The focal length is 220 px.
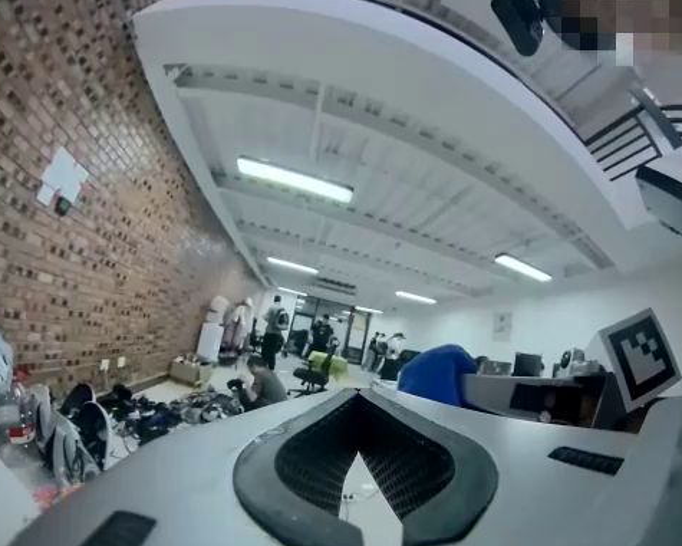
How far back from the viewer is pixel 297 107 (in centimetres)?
150.3

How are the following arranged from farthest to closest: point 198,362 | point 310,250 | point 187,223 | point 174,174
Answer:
1. point 310,250
2. point 198,362
3. point 187,223
4. point 174,174

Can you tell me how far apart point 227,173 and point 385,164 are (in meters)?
2.196

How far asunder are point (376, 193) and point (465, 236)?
1589 mm

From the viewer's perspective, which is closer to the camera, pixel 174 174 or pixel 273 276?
pixel 174 174

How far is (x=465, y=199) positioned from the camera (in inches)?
91.42

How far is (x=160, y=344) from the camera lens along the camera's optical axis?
7.197ft

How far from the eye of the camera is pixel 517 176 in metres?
1.734

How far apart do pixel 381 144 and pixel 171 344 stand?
3.475 metres

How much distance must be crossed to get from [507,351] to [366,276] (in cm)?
333.3

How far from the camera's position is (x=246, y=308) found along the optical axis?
4505 millimetres

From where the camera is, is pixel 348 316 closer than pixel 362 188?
No

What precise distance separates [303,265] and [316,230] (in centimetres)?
97.2

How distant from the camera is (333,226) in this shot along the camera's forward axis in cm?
377.1

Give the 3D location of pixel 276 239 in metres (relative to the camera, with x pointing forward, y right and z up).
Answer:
(4.426, -1.334, 0.701)

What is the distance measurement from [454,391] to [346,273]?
4655mm

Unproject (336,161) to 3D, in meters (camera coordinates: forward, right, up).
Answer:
(2.290, -0.058, 1.237)

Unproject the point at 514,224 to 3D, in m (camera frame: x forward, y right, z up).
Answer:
(2.432, 2.344, 0.685)

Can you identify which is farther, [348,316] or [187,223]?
[348,316]

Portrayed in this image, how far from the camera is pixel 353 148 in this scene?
2.061m

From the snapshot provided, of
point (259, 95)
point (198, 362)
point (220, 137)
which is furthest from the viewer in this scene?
point (198, 362)

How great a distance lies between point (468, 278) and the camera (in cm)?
448.0

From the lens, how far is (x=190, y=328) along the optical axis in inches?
117.22
